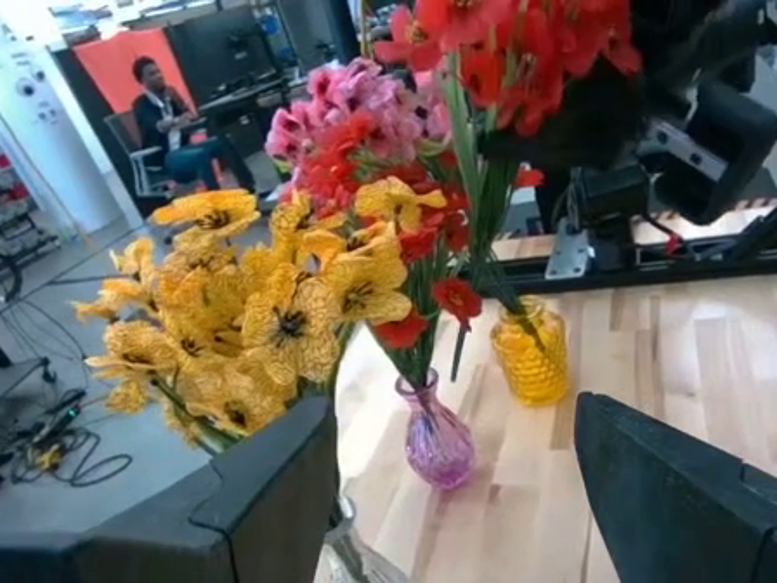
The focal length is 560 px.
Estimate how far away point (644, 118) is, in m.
0.280
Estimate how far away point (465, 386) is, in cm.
62.5
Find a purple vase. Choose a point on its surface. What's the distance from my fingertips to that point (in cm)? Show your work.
Where the fingertips would meet: at (459, 415), depth ≈ 11.0 cm
Purple vase: at (439, 436), depth ≈ 47.8 cm
Forward = object depth - fingertip depth = 47.8 - 11.0 = 36.8 cm
Right of the fingertips ≈ 1.7 cm
Down from the fingertips ≈ 8.2 cm
Straight-line distance = √(forward² + right² + down²) = √(36.8² + 1.7² + 8.2²) = 37.7 cm
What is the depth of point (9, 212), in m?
5.159
